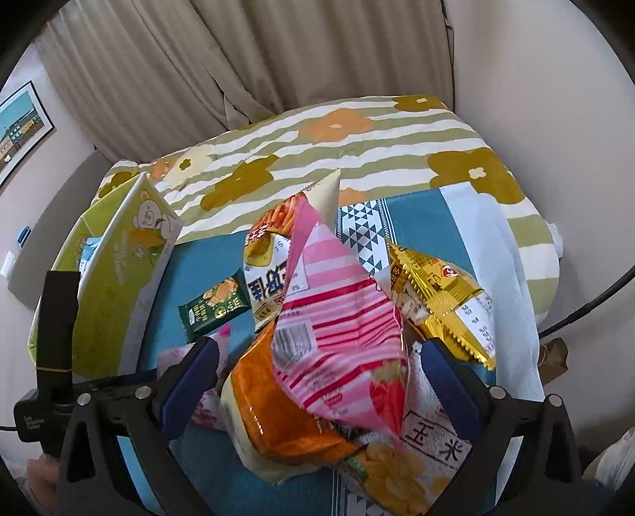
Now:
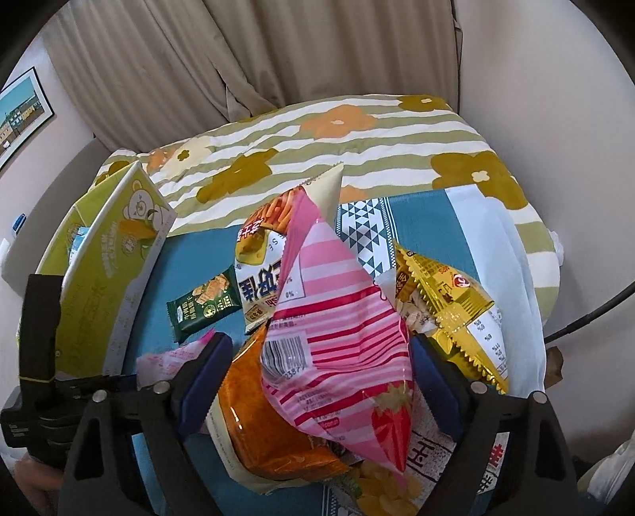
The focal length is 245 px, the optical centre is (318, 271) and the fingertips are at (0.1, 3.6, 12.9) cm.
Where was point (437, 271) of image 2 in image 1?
[427, 263]
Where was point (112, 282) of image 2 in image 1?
[124, 288]
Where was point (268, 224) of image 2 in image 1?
[274, 228]
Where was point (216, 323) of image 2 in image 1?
[226, 323]
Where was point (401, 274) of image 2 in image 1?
[394, 267]
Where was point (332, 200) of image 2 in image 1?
[331, 204]
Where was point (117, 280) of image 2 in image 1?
[129, 286]
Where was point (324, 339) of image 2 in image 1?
[327, 325]
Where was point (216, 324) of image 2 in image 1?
[227, 324]
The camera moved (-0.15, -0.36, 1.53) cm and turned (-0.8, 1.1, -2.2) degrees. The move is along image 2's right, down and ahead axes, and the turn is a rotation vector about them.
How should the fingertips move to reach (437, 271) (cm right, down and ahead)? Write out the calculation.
In image 1: (427, 263)
Lens distortion: too large to triangulate
Estimated depth ≈ 11.0 cm
Right of the camera ≈ 5.9 cm
Down from the camera ≈ 0.0 cm
From the fingertips = (right, down, depth) - fingertips = (5.9, 0.0, 11.0) - (0.1, 3.6, 12.9) = (5.8, -3.6, -1.9) cm
Is that point where the fingertips would close? no
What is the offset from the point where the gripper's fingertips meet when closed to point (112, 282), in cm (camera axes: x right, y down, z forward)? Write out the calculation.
In image 1: (124, 288)
Lens distortion: too large to triangulate
Estimated depth ≈ 21.1 cm
Right of the camera ≈ -24.2 cm
Down from the camera ≈ 1.3 cm
From the fingertips = (right, down, depth) - fingertips = (-24.2, 1.3, 21.1) - (0.1, 3.6, 12.9) = (-24.3, -2.3, 8.2) cm
Is that point where the fingertips would close? no
